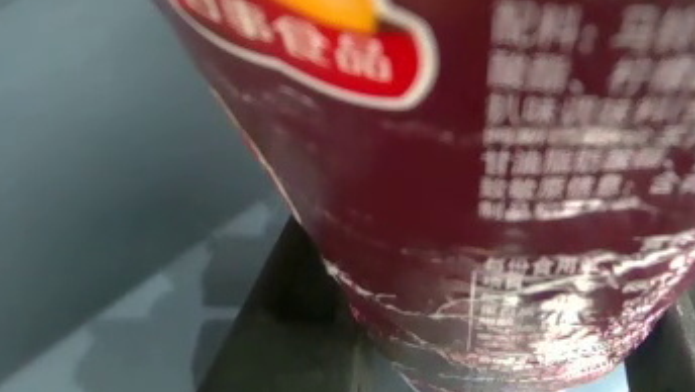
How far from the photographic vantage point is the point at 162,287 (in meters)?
0.236

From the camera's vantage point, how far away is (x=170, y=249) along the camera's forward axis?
0.795 ft

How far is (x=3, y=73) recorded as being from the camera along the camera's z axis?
278mm

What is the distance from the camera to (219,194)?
0.820 ft

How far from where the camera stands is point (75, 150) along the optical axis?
260 mm

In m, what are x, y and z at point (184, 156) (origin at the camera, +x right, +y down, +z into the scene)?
(-0.060, -0.015, 0.258)

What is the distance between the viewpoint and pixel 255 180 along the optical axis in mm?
252

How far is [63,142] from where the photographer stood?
26.2cm

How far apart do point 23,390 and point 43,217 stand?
0.059 meters

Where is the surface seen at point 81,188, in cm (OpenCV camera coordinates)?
(-9.5, -0.3, 25.3)

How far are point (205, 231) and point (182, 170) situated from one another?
0.027 m

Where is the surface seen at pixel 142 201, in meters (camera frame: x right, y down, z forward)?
(-0.073, 0.001, 0.250)

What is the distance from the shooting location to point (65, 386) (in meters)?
0.224

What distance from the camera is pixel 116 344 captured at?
228 millimetres
